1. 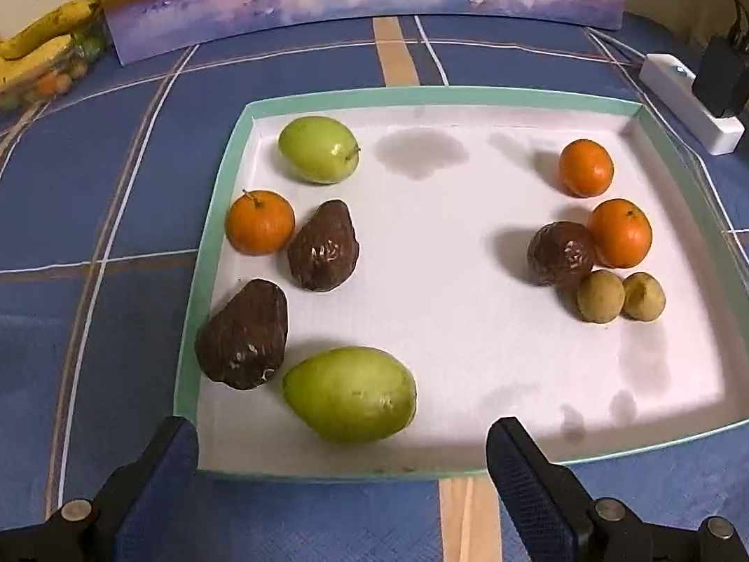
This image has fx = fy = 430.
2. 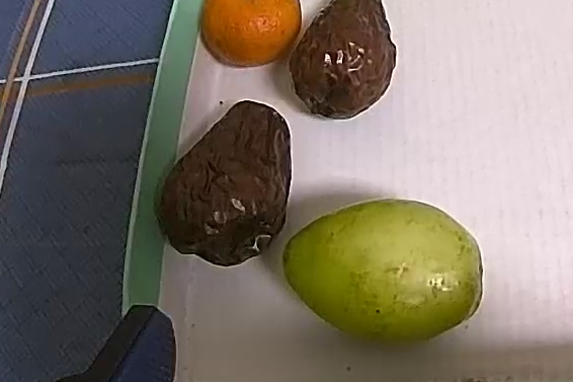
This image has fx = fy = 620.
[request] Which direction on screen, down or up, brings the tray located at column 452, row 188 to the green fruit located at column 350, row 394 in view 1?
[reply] down
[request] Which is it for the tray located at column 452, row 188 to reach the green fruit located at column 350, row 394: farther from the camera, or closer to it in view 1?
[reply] closer
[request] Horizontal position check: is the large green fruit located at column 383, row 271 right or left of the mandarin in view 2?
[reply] right
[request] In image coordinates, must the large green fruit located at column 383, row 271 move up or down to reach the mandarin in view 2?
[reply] up
